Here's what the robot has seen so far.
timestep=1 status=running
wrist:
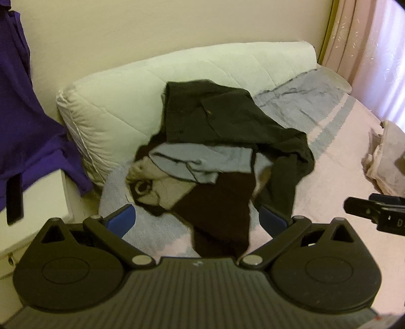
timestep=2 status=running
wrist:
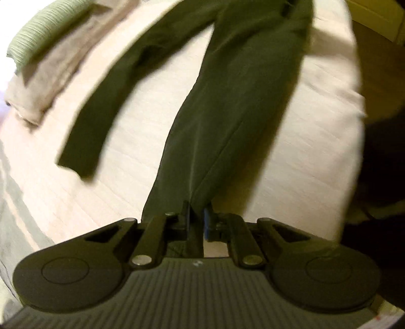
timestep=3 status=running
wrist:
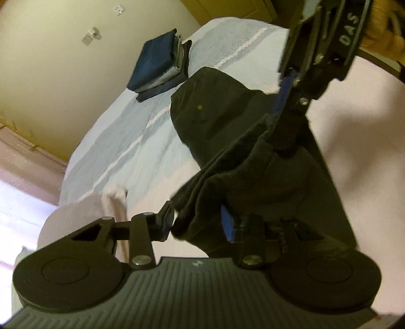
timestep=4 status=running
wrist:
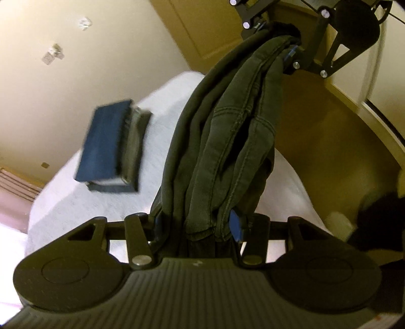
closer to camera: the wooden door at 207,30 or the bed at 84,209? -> the bed
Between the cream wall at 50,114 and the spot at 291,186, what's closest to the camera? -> the spot at 291,186
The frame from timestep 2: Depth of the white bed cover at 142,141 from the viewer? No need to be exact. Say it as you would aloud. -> three hundred four millimetres
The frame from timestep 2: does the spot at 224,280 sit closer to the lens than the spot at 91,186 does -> yep
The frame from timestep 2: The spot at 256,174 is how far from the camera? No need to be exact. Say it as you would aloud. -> two hundred forty-two millimetres
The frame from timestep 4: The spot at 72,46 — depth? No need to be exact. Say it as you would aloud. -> eight hundred seventy-seven millimetres
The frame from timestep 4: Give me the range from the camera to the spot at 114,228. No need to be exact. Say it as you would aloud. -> eighty-nine millimetres
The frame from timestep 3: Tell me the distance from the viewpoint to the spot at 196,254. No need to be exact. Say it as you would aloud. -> three hundred forty-three millimetres
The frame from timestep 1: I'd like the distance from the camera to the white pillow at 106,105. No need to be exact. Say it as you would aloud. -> four hundred forty-six millimetres
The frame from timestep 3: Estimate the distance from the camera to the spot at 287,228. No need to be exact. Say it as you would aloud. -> eighty-three millimetres
